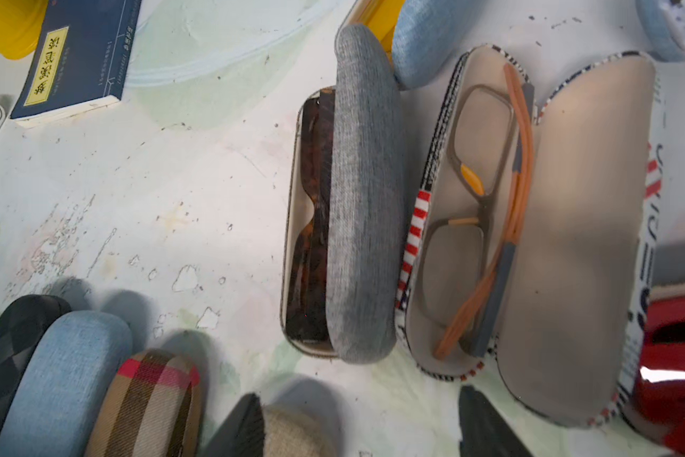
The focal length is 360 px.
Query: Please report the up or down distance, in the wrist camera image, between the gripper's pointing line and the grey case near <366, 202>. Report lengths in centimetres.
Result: 1.9 up
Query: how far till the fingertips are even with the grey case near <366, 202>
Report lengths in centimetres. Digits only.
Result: 7.4
